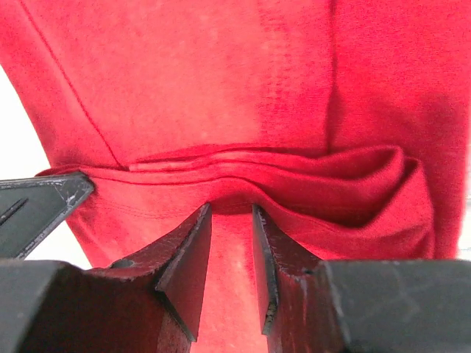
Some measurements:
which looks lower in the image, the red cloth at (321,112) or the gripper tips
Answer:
the gripper tips
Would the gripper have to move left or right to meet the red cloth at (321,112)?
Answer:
right
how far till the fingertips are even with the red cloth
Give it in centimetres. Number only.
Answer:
0.6
